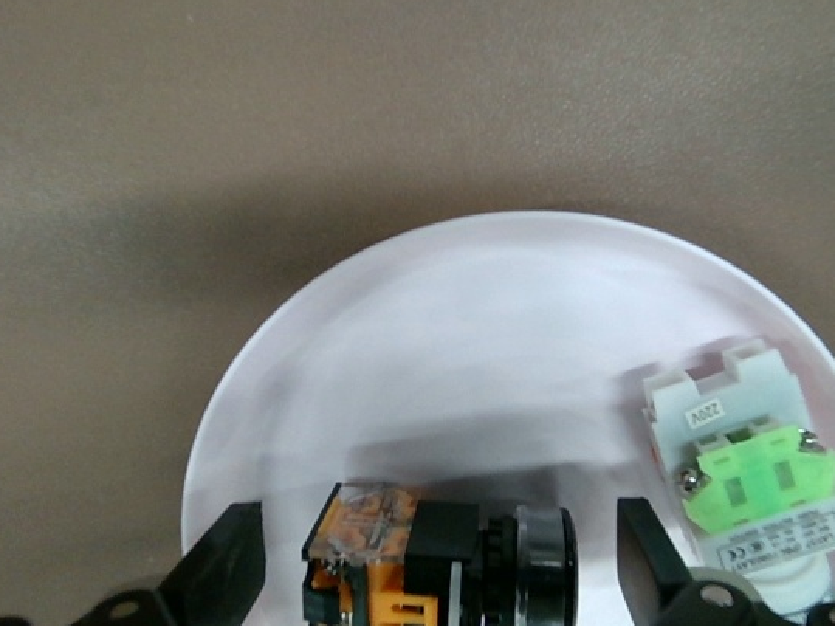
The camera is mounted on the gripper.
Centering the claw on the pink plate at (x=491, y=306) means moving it 1 cm to the right and 6 cm up.
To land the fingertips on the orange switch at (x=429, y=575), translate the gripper 0 cm to the left, 0 cm down and 2 cm back.
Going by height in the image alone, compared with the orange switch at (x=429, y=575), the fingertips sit higher.
